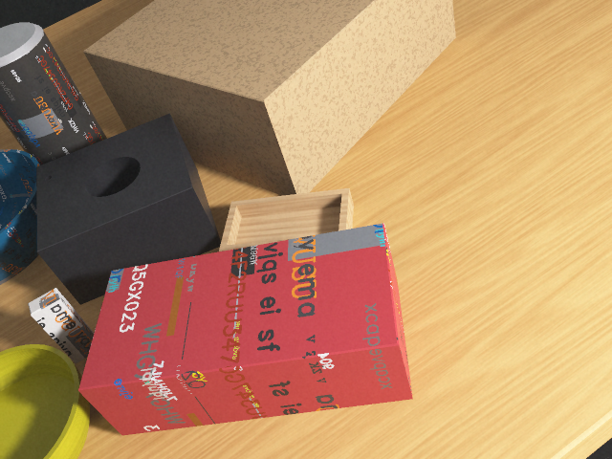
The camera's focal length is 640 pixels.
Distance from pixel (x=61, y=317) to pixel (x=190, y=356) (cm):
10.8
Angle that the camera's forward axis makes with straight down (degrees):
46
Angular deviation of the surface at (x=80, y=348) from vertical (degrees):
0
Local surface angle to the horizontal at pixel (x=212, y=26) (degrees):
0
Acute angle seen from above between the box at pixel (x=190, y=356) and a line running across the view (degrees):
0
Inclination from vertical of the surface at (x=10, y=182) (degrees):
20
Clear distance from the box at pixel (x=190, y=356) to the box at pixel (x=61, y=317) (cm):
2.8
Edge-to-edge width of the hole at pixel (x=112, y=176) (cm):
4.1
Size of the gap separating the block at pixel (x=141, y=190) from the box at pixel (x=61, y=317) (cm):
3.7
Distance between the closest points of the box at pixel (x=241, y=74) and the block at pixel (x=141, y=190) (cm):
0.5
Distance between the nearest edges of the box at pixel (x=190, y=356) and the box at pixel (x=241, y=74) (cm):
8.6
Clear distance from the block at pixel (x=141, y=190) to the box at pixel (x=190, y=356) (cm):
3.9
